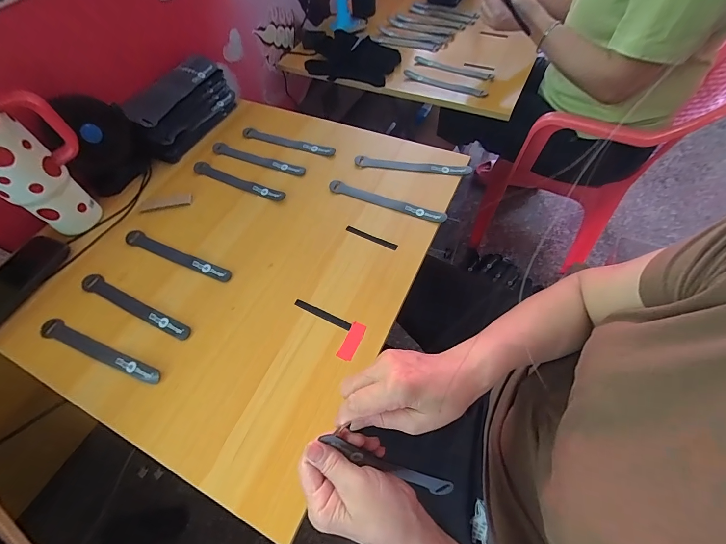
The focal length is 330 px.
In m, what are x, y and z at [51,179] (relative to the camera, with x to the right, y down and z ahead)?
(-0.437, -0.131, 0.459)

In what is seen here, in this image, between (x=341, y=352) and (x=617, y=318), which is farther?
(x=341, y=352)

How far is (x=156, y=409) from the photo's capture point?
37.4 centimetres

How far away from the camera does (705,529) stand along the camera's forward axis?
0.600 ft

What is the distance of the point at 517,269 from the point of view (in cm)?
102.6

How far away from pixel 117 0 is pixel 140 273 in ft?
1.58

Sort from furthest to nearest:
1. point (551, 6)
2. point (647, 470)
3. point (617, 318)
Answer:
point (551, 6), point (617, 318), point (647, 470)

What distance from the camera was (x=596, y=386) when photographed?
0.28 m

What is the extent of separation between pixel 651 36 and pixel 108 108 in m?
0.85

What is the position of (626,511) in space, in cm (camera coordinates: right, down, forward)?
(17.9, 16.2, 22.1)

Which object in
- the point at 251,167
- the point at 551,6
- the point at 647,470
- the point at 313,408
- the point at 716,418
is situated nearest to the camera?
the point at 716,418

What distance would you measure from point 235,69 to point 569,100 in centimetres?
77.6

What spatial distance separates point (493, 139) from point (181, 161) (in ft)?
2.44

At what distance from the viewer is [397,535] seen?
25.4cm

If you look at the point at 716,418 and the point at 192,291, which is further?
the point at 192,291

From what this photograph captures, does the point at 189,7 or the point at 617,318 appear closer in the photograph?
the point at 617,318

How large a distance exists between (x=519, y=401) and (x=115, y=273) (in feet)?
1.92

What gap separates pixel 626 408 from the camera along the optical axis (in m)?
0.25

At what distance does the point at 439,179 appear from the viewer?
0.57m

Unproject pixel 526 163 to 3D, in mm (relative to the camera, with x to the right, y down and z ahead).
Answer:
(414, -275, 827)

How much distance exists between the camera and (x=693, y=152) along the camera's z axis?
4.686 feet

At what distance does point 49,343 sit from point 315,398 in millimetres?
364

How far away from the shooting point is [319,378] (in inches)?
15.36
